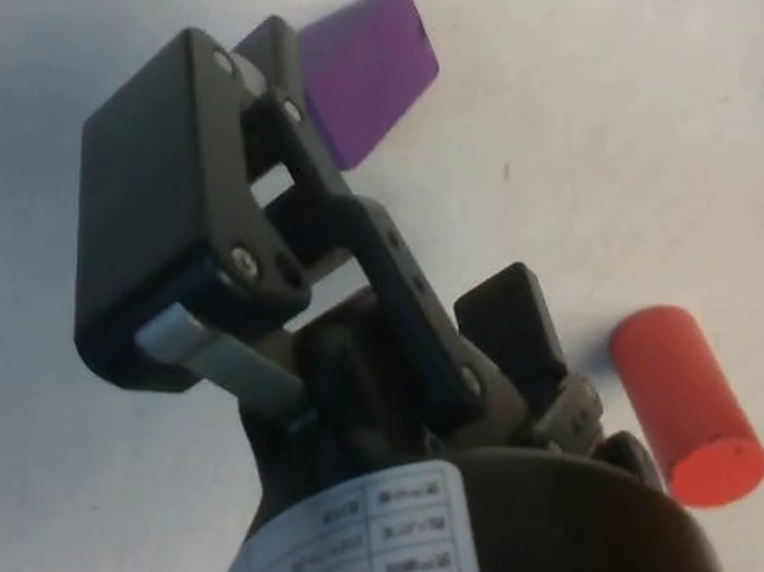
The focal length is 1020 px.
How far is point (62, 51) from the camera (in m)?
0.267
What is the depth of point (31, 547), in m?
0.399
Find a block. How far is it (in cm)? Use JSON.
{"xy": [370, 72], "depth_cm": 25.2}
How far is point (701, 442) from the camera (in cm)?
28.9
